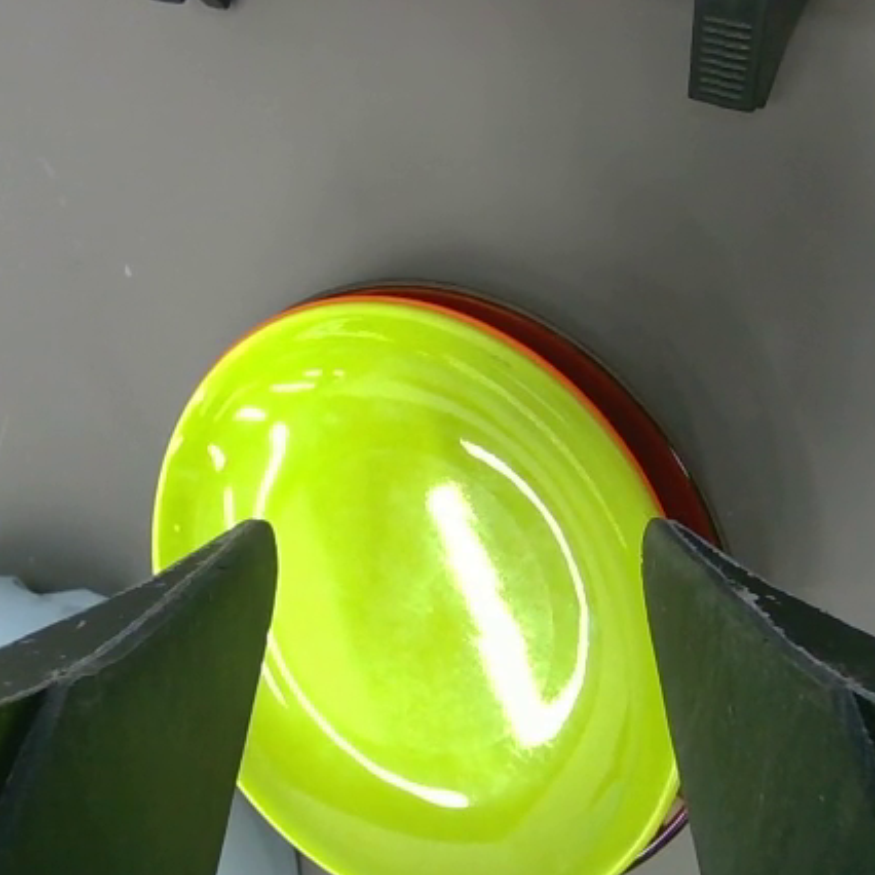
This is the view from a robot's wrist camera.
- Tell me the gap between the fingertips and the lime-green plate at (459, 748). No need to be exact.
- 78 millimetres.
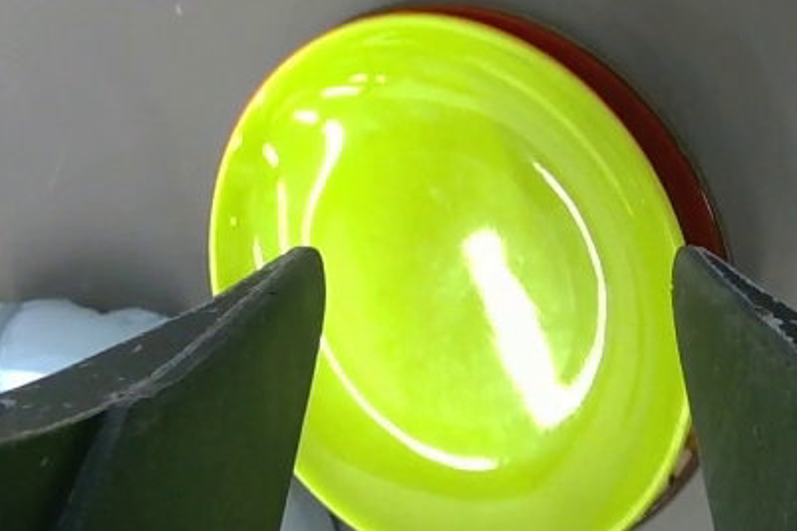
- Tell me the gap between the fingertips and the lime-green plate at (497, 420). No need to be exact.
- 85 millimetres.
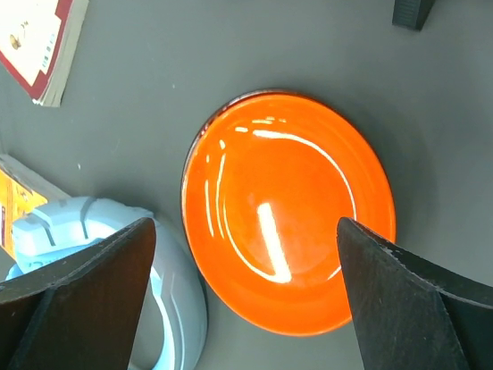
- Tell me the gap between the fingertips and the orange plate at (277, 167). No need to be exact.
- 88 millimetres.
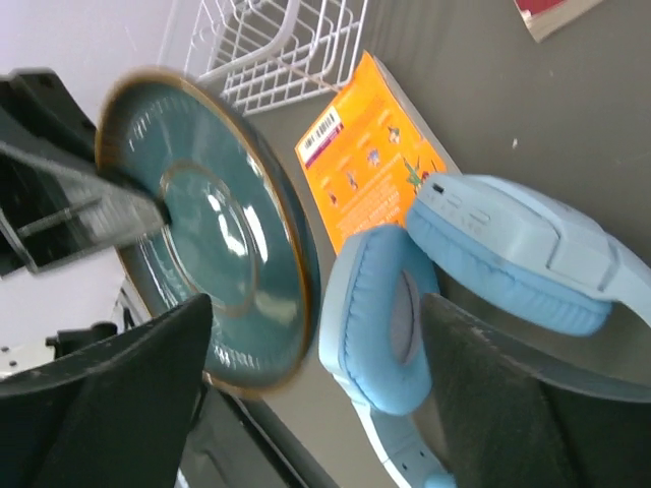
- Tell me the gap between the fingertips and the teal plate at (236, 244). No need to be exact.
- 43 millimetres.
